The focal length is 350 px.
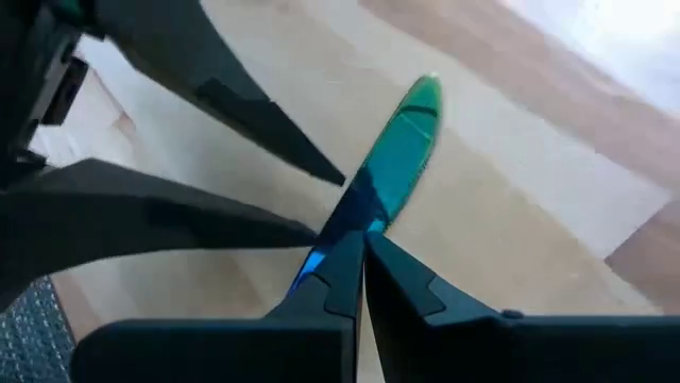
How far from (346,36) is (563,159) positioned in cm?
9.3

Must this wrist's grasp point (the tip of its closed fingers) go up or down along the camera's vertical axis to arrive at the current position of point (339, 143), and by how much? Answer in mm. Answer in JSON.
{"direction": "up", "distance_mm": 38}

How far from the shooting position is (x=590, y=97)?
114 mm

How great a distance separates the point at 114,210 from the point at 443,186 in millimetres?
97

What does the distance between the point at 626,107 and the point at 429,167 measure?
0.211 ft

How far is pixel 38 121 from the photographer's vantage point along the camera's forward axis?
8.9cm

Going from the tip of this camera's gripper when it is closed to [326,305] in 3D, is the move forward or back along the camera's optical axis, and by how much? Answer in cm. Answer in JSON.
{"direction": "back", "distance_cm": 4.7}

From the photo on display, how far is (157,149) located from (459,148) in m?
0.130

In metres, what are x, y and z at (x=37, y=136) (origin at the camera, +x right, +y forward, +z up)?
(-0.157, 0.178, 0.029)

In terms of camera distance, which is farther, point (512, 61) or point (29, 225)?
point (512, 61)

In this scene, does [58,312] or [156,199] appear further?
[58,312]

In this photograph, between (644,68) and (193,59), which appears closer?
(193,59)

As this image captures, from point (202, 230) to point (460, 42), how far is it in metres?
0.112

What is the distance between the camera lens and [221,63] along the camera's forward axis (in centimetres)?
8.5

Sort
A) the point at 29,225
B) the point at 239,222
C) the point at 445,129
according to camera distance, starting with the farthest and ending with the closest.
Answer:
the point at 445,129 → the point at 239,222 → the point at 29,225

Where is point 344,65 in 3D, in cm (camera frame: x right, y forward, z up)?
(0.2, 14.0, 5.1)

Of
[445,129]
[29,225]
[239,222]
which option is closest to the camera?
[29,225]

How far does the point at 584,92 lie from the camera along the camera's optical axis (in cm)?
11.4

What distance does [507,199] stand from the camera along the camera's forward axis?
0.376 feet

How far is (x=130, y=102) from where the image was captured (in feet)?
0.545

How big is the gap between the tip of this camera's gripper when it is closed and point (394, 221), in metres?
0.018

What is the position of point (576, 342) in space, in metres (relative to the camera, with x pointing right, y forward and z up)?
(0.024, 0.035, -0.015)

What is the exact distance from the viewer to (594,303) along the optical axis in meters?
0.103

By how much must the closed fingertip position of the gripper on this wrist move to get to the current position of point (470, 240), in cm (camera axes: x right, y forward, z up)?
(3.3, 0.6, 0.2)

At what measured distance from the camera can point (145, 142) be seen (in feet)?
0.523

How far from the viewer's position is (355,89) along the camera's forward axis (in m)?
0.137

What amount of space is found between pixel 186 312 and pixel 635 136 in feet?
0.559
